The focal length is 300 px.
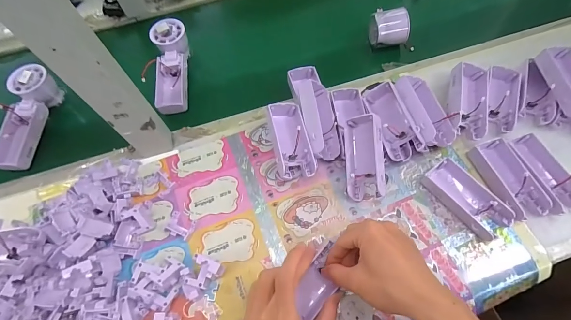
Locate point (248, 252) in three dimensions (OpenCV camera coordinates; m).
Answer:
(-0.046, 0.116, 0.370)

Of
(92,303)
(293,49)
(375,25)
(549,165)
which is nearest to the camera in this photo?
(92,303)

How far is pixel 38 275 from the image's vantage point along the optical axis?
0.347m

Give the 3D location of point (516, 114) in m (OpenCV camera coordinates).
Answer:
(0.332, -0.065, 0.419)

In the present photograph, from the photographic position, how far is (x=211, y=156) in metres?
0.429

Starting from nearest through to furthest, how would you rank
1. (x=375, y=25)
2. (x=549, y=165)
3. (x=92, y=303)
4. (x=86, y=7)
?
1. (x=92, y=303)
2. (x=549, y=165)
3. (x=375, y=25)
4. (x=86, y=7)

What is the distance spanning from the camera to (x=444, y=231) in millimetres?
370

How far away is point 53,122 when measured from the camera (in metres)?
0.522

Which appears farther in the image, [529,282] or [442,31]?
[442,31]

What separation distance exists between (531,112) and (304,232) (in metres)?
0.383

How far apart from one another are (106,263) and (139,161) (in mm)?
139

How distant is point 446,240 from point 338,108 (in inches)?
9.23

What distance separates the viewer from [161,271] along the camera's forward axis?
13.68 inches

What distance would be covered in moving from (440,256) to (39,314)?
466 millimetres

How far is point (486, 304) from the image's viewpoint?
0.346 metres

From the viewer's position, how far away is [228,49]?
73.5cm

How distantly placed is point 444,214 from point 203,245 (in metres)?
0.314

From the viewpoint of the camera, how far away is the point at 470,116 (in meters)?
0.410

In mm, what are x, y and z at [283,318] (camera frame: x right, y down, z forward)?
(-2, 143, 263)

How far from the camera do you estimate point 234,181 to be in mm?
414

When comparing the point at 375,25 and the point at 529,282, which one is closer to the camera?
the point at 529,282

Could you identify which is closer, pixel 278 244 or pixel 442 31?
pixel 278 244

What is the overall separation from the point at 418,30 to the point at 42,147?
760mm
